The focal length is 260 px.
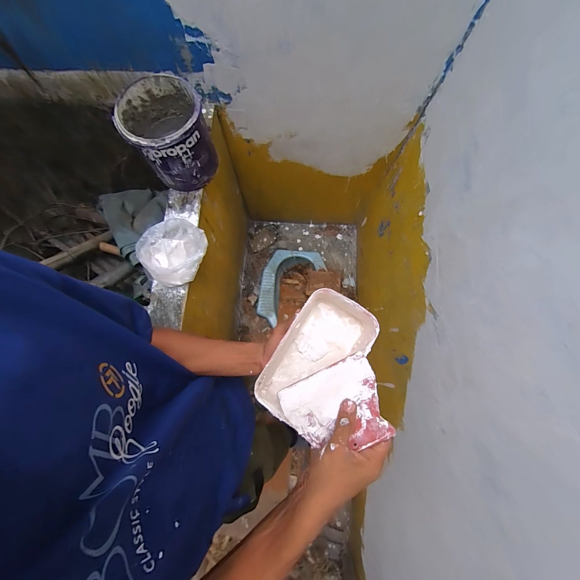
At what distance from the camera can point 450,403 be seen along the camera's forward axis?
572mm

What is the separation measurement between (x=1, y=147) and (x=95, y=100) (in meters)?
0.449

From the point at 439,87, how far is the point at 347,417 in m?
0.849

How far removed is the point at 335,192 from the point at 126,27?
31.83 inches

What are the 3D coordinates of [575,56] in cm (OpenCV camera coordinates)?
(38.2, -31.3, 35.0)

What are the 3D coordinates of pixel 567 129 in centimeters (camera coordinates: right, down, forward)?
(37.0, -21.5, 35.0)

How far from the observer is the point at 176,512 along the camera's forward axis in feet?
0.906

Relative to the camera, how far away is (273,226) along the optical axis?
1459 millimetres

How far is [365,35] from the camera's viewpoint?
59.9 centimetres

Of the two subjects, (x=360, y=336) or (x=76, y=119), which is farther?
(x=76, y=119)

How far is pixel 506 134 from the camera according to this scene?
46.3cm

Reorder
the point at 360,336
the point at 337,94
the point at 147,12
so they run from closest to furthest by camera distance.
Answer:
1. the point at 360,336
2. the point at 147,12
3. the point at 337,94

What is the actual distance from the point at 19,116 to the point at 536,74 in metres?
1.341

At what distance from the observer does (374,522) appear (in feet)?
3.556

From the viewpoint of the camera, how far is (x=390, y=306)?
0.958 meters

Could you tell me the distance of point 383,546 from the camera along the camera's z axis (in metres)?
1.015

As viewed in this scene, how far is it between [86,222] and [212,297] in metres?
0.903

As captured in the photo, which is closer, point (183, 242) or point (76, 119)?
point (183, 242)

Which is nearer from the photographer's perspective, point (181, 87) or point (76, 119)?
point (181, 87)

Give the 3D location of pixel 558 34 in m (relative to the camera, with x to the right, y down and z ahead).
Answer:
(0.391, -0.372, 0.381)

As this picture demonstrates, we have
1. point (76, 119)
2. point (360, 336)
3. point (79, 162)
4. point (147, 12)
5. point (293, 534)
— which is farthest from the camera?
point (79, 162)

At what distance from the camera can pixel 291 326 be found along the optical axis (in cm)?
37.3

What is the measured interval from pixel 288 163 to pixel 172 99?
47.3cm
